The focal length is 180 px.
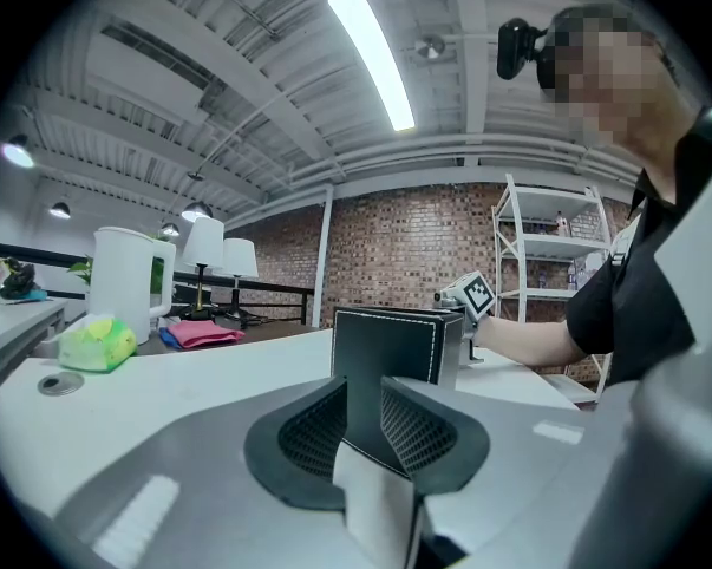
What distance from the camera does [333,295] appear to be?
8.032 ft

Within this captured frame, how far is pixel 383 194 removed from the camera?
235.1 centimetres

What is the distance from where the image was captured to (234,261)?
0.71 meters

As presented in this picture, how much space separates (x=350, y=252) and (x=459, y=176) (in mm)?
1816

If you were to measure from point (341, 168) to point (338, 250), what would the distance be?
1.16 meters

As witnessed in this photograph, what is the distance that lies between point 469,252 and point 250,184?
3974 millimetres

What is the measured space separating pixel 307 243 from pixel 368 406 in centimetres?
287.4

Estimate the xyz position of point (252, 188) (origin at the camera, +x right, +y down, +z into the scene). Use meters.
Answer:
(-2.103, -1.948, 3.086)

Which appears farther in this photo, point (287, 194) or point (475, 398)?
point (287, 194)

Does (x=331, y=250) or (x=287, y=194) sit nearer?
(x=331, y=250)

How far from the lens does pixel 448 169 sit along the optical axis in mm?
2015

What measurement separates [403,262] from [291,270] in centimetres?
179.8

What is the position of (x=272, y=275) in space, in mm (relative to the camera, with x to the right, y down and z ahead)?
(-1493, -161, 3021)

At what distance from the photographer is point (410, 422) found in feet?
0.25

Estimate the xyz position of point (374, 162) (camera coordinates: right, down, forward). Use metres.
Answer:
(0.236, -1.587, 2.047)

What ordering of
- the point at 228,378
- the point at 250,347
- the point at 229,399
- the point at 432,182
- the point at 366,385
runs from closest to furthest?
the point at 366,385, the point at 229,399, the point at 228,378, the point at 250,347, the point at 432,182

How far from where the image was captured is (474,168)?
1.87m

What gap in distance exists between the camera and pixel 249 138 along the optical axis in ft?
6.21

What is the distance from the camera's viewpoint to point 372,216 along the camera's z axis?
7.758 ft

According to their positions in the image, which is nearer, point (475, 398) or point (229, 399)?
point (475, 398)

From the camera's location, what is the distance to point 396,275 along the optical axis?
2.13 meters

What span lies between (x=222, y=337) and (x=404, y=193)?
8.242ft

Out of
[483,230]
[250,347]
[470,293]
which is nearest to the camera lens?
[470,293]
